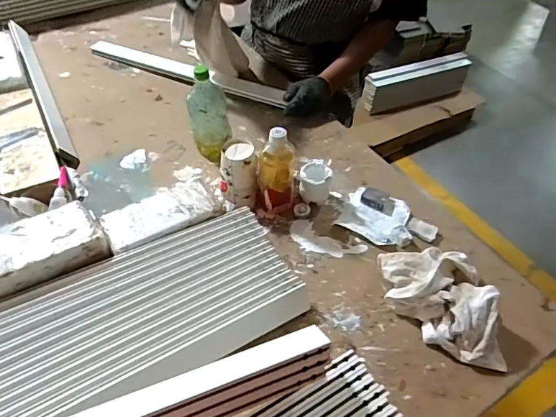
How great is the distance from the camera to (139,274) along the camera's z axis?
711mm

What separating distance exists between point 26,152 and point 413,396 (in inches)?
33.28

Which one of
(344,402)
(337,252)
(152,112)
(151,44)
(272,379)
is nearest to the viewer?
(272,379)

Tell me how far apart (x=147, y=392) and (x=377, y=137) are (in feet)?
6.75

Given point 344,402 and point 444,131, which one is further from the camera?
point 444,131

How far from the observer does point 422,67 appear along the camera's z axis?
2.69 meters

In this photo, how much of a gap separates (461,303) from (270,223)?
37.4 cm

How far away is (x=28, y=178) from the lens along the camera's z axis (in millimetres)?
821

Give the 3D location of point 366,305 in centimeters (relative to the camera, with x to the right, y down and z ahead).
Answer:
(15.2, 16.8, 74.9)

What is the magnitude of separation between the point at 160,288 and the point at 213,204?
0.19 meters

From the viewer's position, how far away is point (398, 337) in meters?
0.71

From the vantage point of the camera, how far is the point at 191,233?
2.531 ft

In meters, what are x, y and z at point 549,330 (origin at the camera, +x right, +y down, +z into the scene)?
(0.455, 0.205, 0.740)

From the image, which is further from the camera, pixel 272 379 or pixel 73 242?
pixel 73 242

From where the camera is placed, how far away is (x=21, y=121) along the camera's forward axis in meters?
0.94

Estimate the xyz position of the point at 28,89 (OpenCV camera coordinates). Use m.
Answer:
(-0.607, -0.289, 1.029)

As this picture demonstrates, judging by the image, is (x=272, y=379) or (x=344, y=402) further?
(x=344, y=402)

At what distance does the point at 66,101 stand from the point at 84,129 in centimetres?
12.7

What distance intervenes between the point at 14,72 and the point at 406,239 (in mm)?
1004

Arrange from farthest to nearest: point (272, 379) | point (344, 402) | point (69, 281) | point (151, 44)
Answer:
point (151, 44) > point (69, 281) > point (344, 402) > point (272, 379)

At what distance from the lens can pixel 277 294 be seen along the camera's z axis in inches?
27.66

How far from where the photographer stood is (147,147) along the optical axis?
1.02 metres

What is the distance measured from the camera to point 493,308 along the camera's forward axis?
2.243 feet
